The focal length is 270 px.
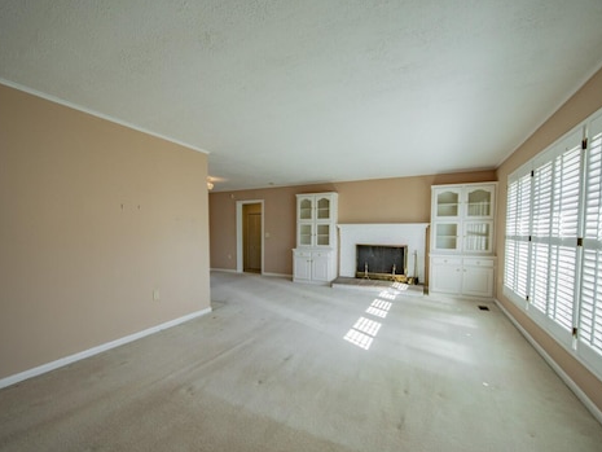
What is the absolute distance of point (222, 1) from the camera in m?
1.47

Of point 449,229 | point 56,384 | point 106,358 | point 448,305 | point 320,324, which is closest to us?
point 56,384

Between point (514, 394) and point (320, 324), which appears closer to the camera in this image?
point (514, 394)

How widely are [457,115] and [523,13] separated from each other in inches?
53.6

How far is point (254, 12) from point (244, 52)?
35 centimetres

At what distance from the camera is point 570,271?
209 cm

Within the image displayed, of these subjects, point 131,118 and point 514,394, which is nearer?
point 514,394

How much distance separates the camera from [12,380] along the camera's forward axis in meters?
2.16

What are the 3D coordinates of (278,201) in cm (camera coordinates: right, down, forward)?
(-54, -59, 705)

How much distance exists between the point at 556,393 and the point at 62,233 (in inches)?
174

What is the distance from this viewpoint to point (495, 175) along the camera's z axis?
4.96 m

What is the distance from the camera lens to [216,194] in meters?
7.89

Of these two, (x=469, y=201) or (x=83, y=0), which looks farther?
(x=469, y=201)

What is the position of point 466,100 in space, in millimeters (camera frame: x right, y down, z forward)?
(1492, -1103, 2444)

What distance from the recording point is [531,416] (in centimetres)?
171

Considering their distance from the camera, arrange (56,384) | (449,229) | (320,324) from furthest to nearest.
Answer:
(449,229) → (320,324) → (56,384)

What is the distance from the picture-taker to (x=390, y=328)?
335 centimetres

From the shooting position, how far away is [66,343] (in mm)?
2505

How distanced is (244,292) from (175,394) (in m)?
3.38

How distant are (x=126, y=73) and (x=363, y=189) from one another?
4868mm

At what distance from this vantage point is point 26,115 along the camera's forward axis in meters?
2.38

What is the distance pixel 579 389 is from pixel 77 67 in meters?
4.41

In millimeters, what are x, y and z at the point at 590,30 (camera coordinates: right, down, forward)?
(1692, -1123, 1598)
